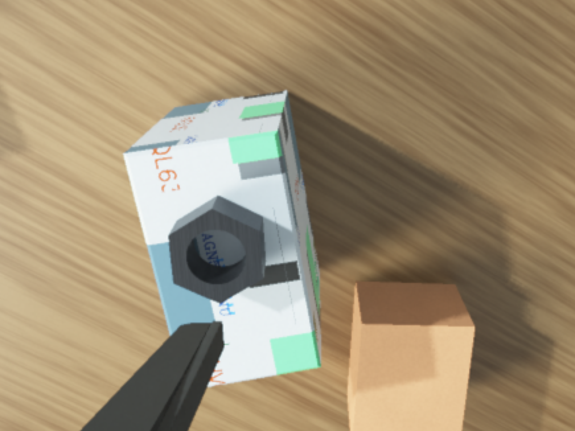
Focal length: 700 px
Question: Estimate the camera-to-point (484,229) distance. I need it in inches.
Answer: 8.8 in

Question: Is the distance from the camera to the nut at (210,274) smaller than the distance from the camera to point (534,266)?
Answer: Yes

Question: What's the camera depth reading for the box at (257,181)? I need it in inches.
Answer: 6.3 in

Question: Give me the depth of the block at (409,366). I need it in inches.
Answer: 8.2 in

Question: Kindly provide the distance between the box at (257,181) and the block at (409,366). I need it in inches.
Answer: 3.3 in

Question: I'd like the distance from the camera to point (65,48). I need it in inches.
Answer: 8.3 in

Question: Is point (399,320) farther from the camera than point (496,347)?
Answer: No

